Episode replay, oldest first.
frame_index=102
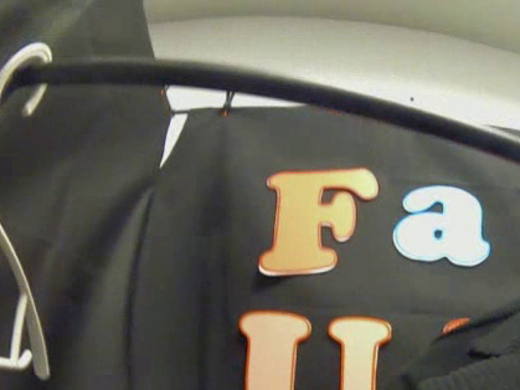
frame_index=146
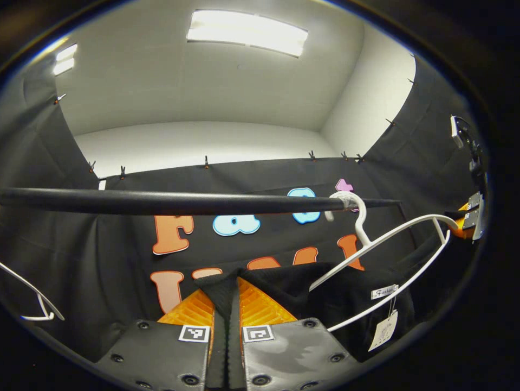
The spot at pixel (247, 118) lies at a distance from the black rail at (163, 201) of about 2.123 meters.
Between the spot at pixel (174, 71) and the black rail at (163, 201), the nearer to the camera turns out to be the black rail at (163, 201).
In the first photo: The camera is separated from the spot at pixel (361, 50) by 1.738 meters.
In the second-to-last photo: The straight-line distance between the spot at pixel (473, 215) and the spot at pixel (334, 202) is 0.310 meters.
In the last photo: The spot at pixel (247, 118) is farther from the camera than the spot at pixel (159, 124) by 0.402 meters.
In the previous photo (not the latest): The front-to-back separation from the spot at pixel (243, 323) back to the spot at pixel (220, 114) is 0.350 meters.
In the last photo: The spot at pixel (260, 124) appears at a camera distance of 2.011 meters.
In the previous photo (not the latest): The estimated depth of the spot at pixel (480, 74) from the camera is 1.604 meters.
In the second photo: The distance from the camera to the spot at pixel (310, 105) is 1.950 meters.
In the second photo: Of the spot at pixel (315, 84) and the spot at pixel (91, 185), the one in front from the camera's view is the spot at pixel (91, 185).
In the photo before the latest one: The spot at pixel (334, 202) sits 0.859 meters from the camera.
